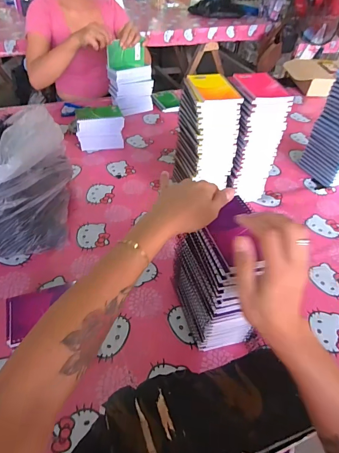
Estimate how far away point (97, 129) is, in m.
0.91
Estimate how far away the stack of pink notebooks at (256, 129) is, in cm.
77.0
